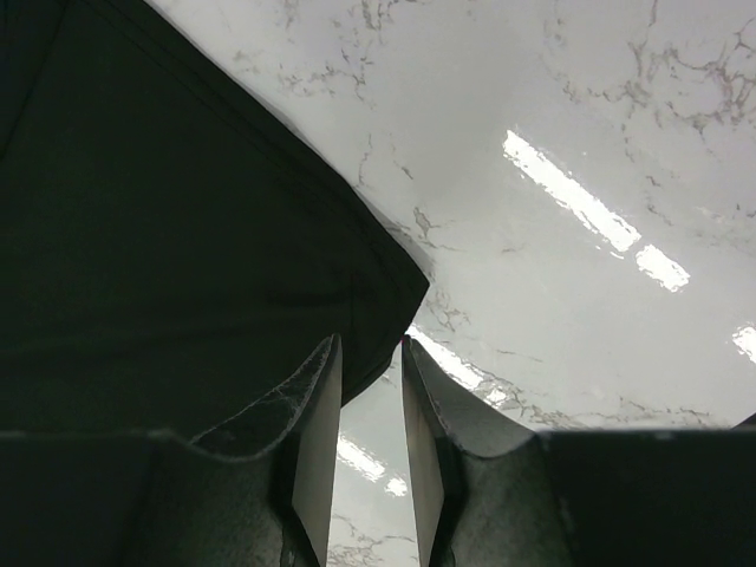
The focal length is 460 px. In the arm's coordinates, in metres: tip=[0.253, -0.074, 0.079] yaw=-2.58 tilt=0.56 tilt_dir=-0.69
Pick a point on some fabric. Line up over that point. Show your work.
Fabric: pixel (184, 248)
Going straight down, the gripper lands at: (399, 284)
Error right in the image ≈ -0.105 m
Error up in the image ≈ 0.013 m
Image right, in the arm's axes = (cos(yaw), sin(yaw)) = (cos(-2.58), sin(-2.58)) = (-0.846, -0.533)
Image up, in the arm's axes = (-sin(yaw), cos(yaw)) = (0.533, -0.846)
Move = error right × image right + error up × image up = -0.105 × (-0.846, -0.533) + 0.013 × (0.533, -0.846) = (0.096, 0.045) m
Goal = tip + move = (0.253, -0.074) + (0.096, 0.045) = (0.349, -0.029) m
Distance to move = √(0.096² + 0.045²) = 0.106 m
Lined up already (within 0.02 m)? 0.106 ≥ 0.02, so no
